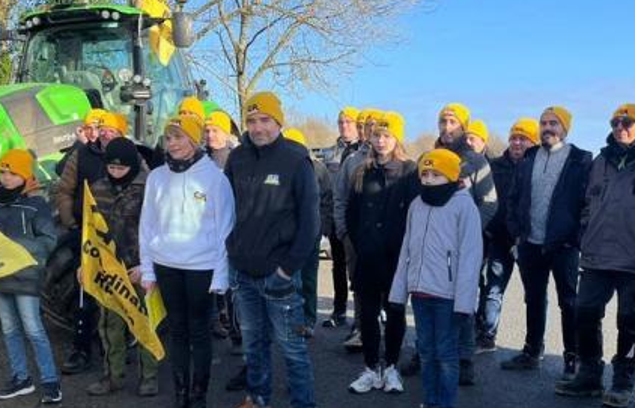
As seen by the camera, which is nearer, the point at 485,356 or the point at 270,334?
the point at 270,334

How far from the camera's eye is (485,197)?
599cm

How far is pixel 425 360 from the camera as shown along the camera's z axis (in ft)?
15.2

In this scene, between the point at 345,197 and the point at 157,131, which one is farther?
the point at 157,131

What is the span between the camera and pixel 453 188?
4.74m

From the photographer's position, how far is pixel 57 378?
5.03 metres

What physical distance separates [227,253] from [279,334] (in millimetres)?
568

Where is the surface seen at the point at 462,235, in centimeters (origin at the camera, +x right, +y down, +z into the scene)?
(87, 19, 465)

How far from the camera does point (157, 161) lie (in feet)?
23.1

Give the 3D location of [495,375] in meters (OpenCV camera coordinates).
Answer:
(1.32, 1.27, 5.74)

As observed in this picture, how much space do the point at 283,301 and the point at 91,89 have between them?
166 inches

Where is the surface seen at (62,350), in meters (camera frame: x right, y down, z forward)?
(-2.05, 1.17, 6.21)

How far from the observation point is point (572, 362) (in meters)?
5.58

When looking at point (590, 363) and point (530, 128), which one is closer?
point (590, 363)

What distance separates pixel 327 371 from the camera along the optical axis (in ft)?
19.1

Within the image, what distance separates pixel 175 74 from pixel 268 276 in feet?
15.7

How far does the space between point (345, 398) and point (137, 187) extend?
1.99 m

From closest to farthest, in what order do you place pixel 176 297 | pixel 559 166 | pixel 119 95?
pixel 176 297
pixel 559 166
pixel 119 95

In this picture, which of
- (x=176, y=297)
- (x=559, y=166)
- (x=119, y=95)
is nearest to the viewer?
(x=176, y=297)

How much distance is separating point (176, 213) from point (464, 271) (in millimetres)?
1727

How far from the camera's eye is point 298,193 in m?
4.43

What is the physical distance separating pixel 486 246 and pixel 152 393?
9.88ft

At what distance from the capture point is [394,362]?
5.39m
